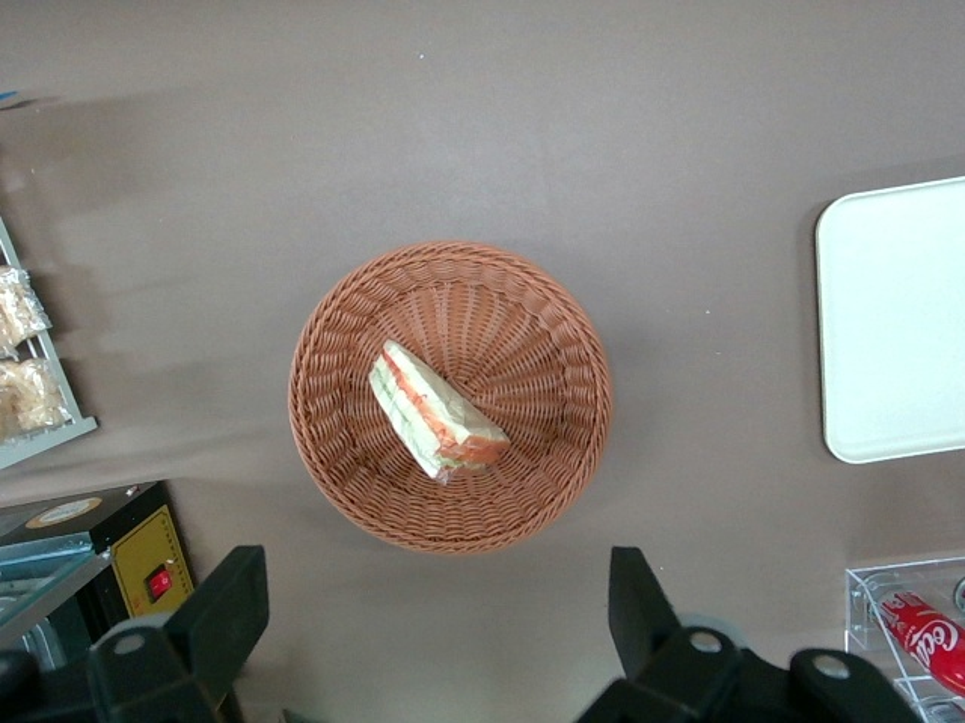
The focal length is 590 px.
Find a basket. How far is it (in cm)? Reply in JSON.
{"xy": [453, 518], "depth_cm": 57.3}
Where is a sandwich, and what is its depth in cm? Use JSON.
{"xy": [435, 410], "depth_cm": 48.1}
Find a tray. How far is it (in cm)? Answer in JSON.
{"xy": [897, 317], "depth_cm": 56.2}
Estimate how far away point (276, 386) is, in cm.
58.3
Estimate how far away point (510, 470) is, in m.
0.586
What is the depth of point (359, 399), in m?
0.575
